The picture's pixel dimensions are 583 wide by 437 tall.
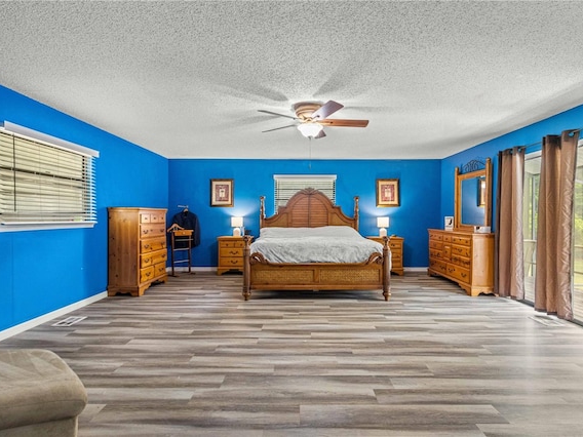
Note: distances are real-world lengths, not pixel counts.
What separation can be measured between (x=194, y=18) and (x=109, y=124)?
3.31 metres

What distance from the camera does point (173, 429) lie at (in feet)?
6.63

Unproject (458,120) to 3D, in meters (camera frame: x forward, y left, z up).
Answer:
(4.51, -2.23, 1.31)

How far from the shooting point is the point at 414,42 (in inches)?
97.2

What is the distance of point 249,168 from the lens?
25.1ft

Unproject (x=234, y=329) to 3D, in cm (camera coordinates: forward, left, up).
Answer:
(375, 62, -121)

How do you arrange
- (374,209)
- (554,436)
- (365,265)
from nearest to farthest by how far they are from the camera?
(554,436) < (365,265) < (374,209)

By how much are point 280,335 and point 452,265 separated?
12.6 ft

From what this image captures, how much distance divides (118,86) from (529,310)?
18.3 ft

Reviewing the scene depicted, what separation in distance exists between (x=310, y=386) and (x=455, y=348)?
1.55m

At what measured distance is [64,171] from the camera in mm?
4480

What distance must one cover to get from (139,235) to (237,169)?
2.90 metres

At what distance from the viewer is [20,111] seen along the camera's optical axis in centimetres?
372

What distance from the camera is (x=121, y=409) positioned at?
7.30 feet

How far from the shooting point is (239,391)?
7.99 feet

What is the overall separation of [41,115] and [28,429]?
377 cm

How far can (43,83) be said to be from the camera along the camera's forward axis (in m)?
3.39

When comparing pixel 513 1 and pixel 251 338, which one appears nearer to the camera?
pixel 513 1

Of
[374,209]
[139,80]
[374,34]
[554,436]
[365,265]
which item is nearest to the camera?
[554,436]

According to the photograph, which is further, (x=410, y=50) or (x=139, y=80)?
(x=139, y=80)

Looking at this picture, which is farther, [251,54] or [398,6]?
[251,54]

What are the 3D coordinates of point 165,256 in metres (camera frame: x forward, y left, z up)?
(6.43, 2.32, -0.71)

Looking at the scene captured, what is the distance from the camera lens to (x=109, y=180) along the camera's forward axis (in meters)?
5.50
